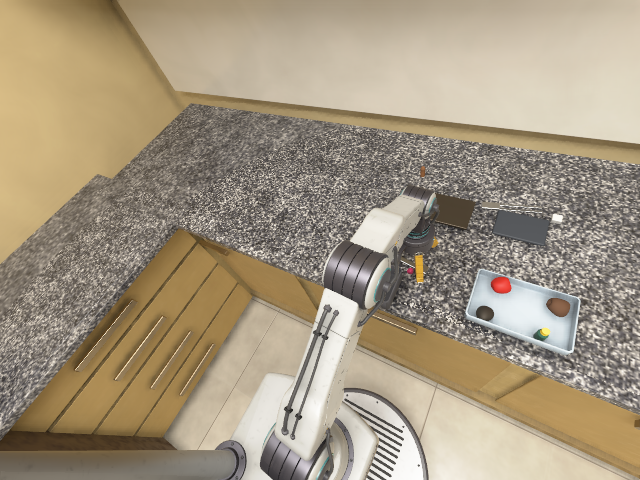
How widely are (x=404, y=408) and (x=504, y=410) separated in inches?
16.83

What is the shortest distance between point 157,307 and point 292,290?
606mm

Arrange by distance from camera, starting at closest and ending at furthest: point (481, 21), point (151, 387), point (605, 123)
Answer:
point (481, 21) < point (605, 123) < point (151, 387)

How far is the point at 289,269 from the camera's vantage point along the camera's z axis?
0.98m

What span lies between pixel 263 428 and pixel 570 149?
130.4 cm

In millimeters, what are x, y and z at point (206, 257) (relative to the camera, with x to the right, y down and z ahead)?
(-568, 88, 1544)

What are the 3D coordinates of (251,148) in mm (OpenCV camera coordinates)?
(-308, -411, 1385)

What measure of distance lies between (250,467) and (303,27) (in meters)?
1.33

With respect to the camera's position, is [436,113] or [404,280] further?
[436,113]

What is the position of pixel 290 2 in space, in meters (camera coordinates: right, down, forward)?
(-0.100, -0.809, 1.051)

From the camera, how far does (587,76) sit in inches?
32.67

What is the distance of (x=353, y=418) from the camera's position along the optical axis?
69.3 cm

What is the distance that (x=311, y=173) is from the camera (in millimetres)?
1207

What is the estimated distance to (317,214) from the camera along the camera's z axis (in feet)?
3.56

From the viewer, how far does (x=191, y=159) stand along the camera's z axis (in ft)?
4.74

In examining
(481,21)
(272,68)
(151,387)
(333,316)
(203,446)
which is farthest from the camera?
(203,446)

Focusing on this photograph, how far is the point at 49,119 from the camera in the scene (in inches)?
58.17

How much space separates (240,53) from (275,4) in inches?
12.42

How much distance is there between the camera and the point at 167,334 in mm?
1470

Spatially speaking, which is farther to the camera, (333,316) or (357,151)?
(357,151)

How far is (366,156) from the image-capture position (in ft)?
3.90

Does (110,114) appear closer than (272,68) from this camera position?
No

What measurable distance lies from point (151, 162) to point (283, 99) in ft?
2.34
